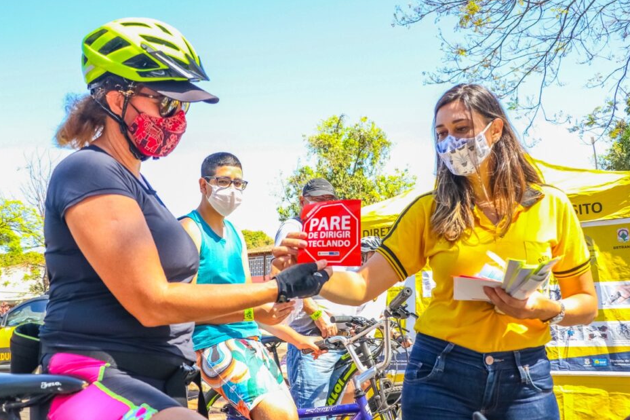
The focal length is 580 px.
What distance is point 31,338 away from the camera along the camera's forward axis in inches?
64.1

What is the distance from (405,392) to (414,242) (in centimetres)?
63

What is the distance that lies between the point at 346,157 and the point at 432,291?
2406 centimetres

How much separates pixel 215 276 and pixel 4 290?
6945 centimetres

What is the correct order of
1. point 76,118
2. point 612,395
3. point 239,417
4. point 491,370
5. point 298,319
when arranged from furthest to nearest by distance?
point 612,395 > point 298,319 > point 239,417 > point 491,370 > point 76,118

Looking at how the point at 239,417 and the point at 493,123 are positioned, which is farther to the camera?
the point at 239,417

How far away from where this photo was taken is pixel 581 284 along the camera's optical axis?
7.92 ft

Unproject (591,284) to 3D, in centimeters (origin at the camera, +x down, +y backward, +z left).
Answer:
(31, -245, -116)

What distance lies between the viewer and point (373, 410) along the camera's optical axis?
4670 millimetres

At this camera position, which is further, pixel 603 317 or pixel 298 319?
pixel 603 317

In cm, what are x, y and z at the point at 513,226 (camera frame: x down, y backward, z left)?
(7, -235, -80)

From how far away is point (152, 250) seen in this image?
1499 mm

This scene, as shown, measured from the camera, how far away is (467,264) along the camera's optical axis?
2.33 m

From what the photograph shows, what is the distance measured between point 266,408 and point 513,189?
1816mm

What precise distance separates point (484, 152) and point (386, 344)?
238 centimetres

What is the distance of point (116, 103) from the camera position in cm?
178

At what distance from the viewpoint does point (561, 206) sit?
2414mm

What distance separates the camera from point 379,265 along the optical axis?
8.34 feet

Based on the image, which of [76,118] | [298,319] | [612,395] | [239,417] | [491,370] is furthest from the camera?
[612,395]

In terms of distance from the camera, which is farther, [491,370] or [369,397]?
[369,397]

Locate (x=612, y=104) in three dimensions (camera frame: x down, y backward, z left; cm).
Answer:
(-119, -653, -334)

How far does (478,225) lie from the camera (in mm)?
2425

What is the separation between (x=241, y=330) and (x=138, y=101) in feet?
6.63
